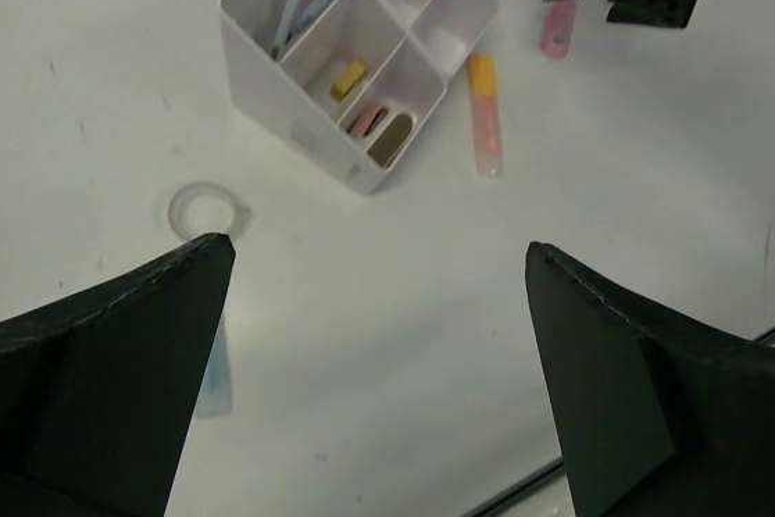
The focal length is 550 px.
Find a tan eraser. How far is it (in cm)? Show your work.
Pixel: (350, 78)
Opposite edges: (332, 97), (363, 61)
Apparent size = √((363 - 332)² + (97 - 61)²) = 48 px
True size ≈ 4.0 cm
Depth = focal length · true size / apparent size = 550 · 4.0 / 48 = 45.8 cm
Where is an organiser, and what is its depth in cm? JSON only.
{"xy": [286, 100], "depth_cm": 37.6}
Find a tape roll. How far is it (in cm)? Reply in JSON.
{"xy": [207, 211], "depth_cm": 41.7}
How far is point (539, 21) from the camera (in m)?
0.553
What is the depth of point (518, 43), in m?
0.538
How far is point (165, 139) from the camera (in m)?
0.426
